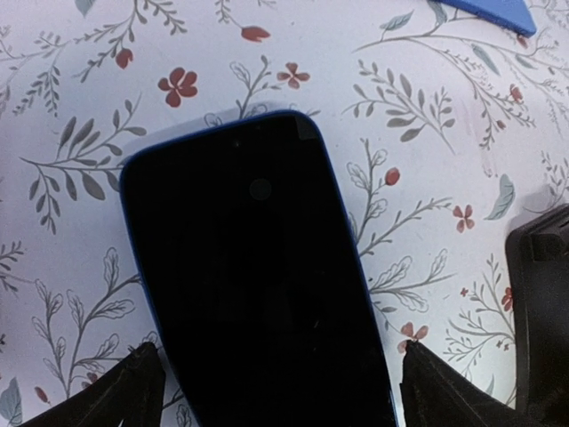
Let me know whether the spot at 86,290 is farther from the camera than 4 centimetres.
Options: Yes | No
Yes
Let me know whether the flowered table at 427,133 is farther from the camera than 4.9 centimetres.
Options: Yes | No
Yes
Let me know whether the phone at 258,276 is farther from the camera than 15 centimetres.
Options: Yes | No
No
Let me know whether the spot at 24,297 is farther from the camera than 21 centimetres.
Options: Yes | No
No
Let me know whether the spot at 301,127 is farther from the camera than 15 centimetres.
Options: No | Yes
No
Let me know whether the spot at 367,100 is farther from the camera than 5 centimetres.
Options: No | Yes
Yes
